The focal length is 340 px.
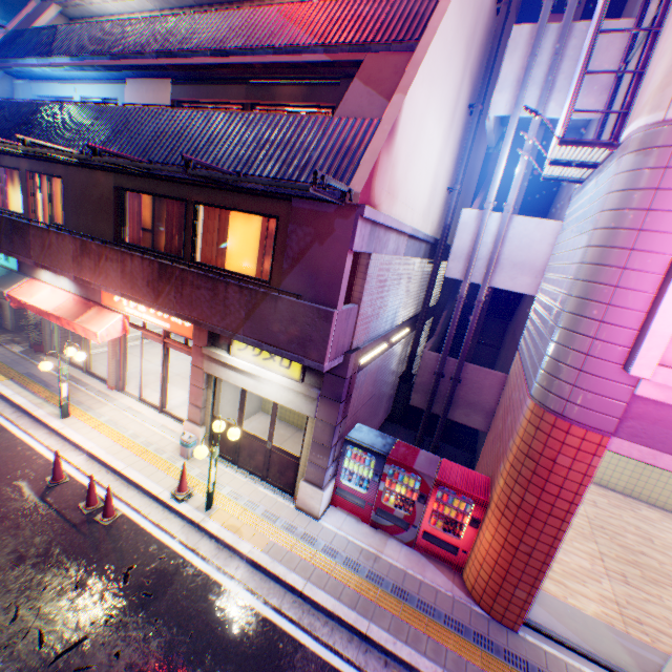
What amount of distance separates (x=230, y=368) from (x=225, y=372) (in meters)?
0.24

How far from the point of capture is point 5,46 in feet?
42.4

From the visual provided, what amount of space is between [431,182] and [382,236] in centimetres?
370

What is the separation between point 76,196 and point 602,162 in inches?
561

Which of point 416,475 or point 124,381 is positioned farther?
point 124,381

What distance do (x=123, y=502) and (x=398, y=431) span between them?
907 centimetres

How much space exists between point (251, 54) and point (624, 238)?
353 inches

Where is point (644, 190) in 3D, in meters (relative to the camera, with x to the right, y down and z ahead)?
(4.41, -2.08, 4.81)

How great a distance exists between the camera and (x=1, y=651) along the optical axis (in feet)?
16.8

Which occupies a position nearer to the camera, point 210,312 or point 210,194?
point 210,312

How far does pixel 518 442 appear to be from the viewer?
644 cm

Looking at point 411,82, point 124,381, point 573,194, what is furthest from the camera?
point 124,381

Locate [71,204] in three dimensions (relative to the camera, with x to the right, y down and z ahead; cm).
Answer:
(-861, -430, 1095)

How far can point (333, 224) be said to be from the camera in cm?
595

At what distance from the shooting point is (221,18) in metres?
9.25

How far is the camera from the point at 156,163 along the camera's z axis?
7.50 m

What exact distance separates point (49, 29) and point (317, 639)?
20.7m

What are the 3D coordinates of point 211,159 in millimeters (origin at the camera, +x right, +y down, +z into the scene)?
(-2605, -3704, 7035)

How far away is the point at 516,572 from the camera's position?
641cm

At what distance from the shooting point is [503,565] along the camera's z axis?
6555 mm

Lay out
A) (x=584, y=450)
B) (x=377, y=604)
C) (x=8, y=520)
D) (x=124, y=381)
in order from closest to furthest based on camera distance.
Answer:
(x=584, y=450) < (x=377, y=604) < (x=8, y=520) < (x=124, y=381)

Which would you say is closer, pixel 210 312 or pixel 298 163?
pixel 298 163

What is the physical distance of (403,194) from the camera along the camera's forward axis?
7.60 metres
